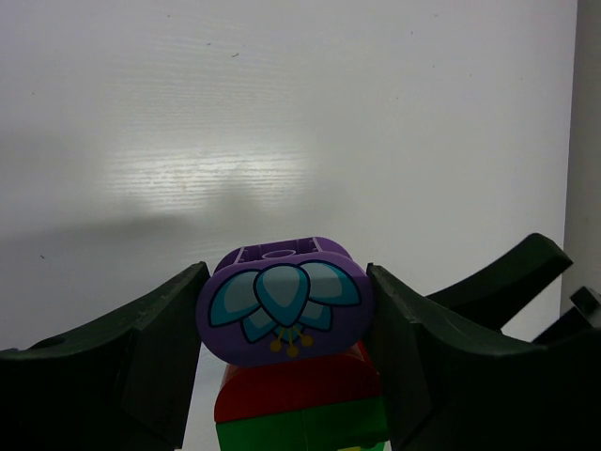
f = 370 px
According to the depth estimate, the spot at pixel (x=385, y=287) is 5 in from the camera.
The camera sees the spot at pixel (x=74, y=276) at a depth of 9 in.
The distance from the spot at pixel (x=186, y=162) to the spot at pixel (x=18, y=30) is 5 in.
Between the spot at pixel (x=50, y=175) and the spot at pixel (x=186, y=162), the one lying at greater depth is the spot at pixel (x=186, y=162).
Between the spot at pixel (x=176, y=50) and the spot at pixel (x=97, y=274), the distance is 6 in.
